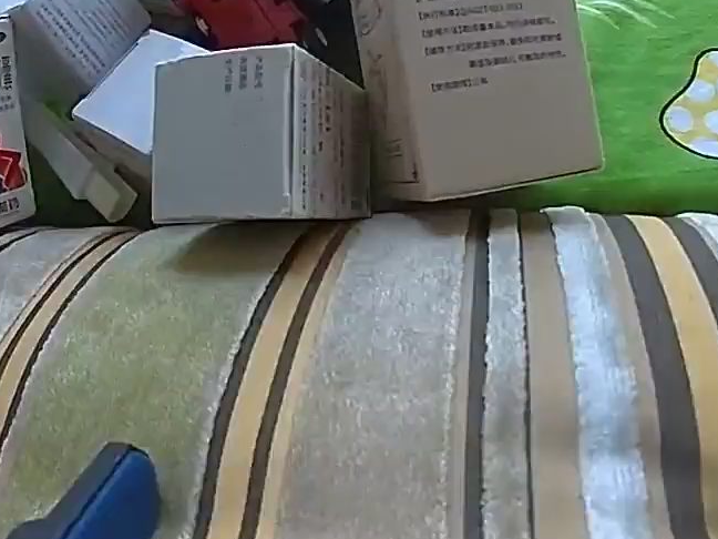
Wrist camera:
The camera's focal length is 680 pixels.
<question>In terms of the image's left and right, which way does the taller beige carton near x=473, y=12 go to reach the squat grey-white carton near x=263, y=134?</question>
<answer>left</answer>
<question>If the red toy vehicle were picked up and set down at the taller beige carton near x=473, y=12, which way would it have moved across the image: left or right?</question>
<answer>right</answer>
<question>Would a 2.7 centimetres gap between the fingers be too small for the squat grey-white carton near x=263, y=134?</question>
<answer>Yes</answer>
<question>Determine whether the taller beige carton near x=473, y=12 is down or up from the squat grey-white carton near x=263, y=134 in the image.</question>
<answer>up</answer>
